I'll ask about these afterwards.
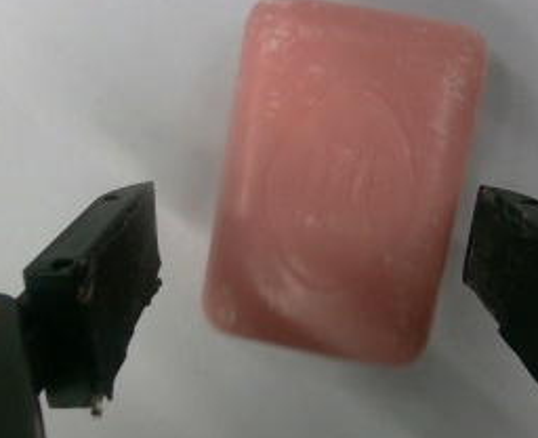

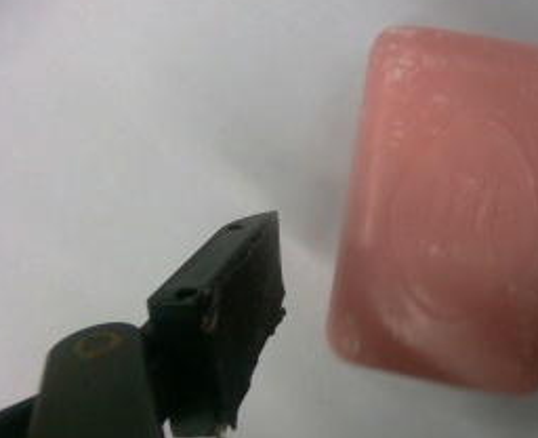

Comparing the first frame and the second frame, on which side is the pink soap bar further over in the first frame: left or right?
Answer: left
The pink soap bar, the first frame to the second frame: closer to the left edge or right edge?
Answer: right edge
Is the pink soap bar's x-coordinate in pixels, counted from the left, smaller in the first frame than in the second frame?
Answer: yes
